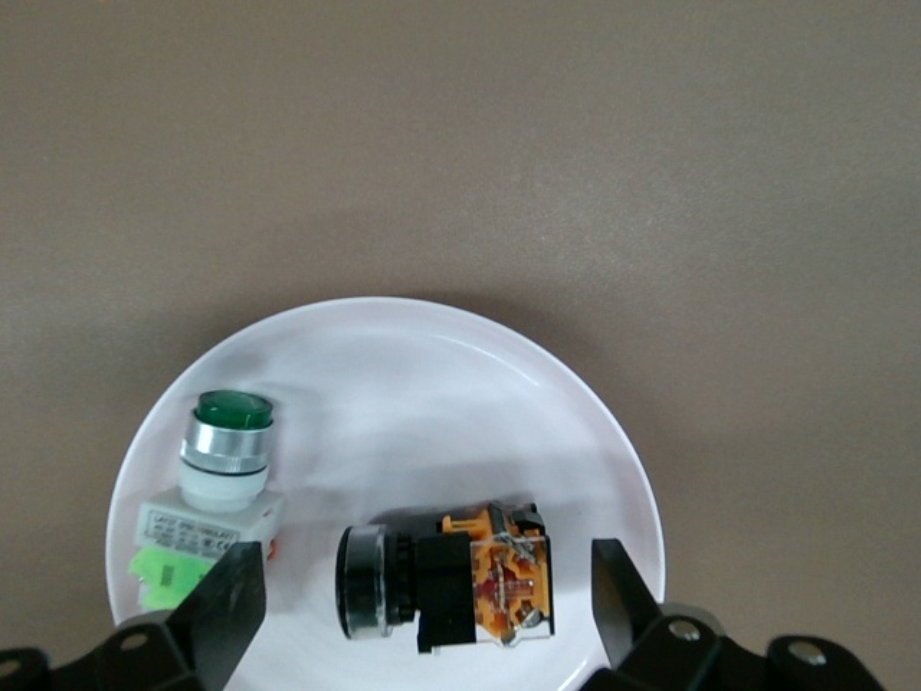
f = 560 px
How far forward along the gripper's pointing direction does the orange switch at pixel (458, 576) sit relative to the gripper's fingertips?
Around 0.4 inches to go.
